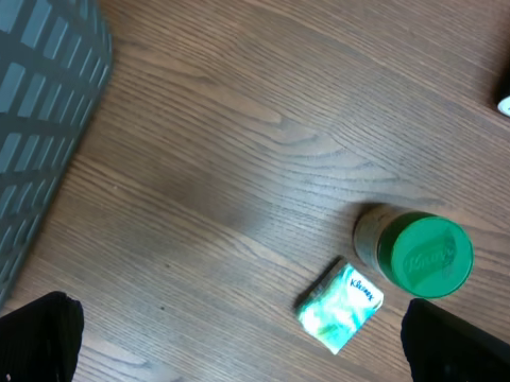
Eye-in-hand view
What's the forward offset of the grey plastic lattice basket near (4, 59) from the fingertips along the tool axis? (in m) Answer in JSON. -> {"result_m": 0.101}
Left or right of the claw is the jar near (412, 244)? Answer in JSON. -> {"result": "right"}
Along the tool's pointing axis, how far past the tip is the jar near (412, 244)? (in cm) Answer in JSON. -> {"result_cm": 14.8}
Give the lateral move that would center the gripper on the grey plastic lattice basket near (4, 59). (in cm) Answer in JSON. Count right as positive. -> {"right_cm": -10.9}
